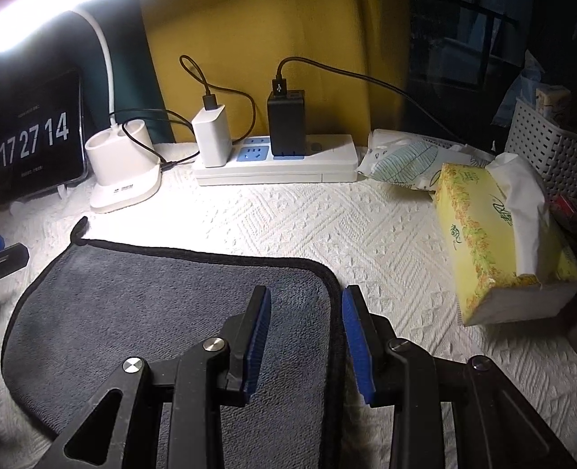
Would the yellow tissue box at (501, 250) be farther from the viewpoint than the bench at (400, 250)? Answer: Nope
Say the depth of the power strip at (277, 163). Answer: 29.8 cm
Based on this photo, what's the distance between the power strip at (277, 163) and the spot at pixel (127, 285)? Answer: 20.0 cm
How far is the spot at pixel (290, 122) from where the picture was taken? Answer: 27.4 cm
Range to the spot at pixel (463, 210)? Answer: 16.2 cm
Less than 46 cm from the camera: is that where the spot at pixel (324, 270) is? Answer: Yep
